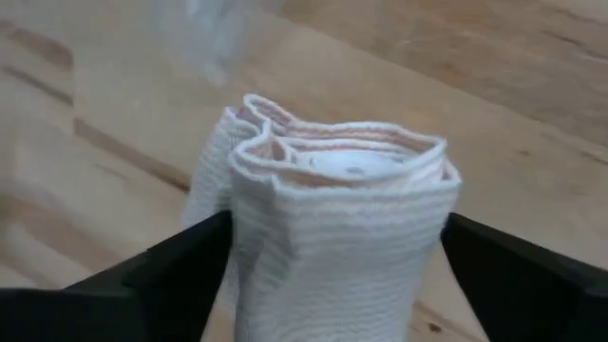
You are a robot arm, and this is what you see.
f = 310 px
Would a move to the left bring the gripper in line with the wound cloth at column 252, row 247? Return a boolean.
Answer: true
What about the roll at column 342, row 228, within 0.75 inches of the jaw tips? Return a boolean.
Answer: false
